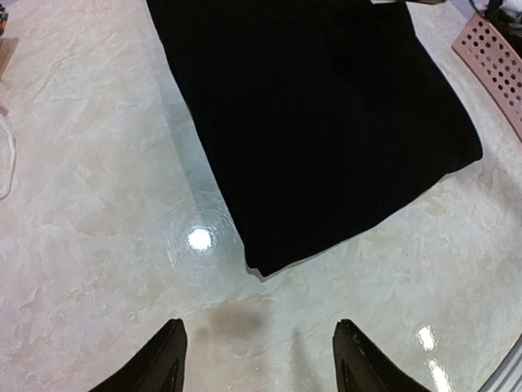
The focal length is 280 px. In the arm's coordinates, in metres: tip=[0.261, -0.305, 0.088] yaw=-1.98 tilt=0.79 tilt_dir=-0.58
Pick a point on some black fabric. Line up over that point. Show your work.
Black fabric: at (329, 118)
Where the gripper would land: (238, 314)
Offset right in the image ≈ 0.072 m
Offset up in the image ≈ 0.154 m
Image right, in the arm's axes = (cos(yaw), sin(yaw)) = (cos(-1.98), sin(-1.98)) = (-0.398, -0.917)
Image up, in the arm's axes = (-sin(yaw), cos(yaw)) = (0.917, -0.398)
Move = offset right * image right + offset up * image up = 0.072 * (-0.398, -0.917) + 0.154 * (0.917, -0.398) = (0.113, -0.127) m
Goal = tip + move = (0.261, -0.305) + (0.113, -0.127) = (0.374, -0.432) m
Length of the move = sqrt(0.113^2 + (-0.127)^2) = 0.170 m
Lined up before the move (within 0.02 m)? 0.170 >= 0.02, so no
